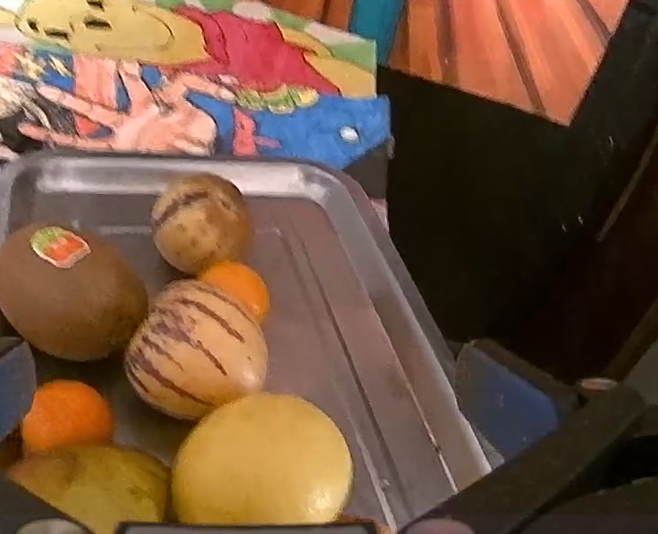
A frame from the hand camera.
Input: the depth at the surface at (136,109)?
[A] 0.79 meters [B] 1.11 meters [C] 0.56 meters [D] 0.39 meters
Output: [D]
Input: Which one is farther, camera-wise: the surface at (97,108) or the surface at (334,41)?
[A] the surface at (334,41) [B] the surface at (97,108)
Output: [A]
Input: With the surface at (179,385) as zero, what's the depth of the surface at (342,73)?
[A] 0.98 meters [B] 0.34 meters [C] 0.58 meters
Output: [B]
Input: Distance from camera to the surface at (133,247): does it exceed 0.5 meters?
[A] No [B] Yes
Output: [A]
Input: Does the surface at (651,213) sit beyond the 0.36 meters mark from the camera?
[A] Yes [B] No
Output: [A]
Input: If you measured straight from the surface at (136,109) to the surface at (334,41) with a ruler, what would you get?
[A] 0.28 meters [B] 0.44 meters
Output: [A]
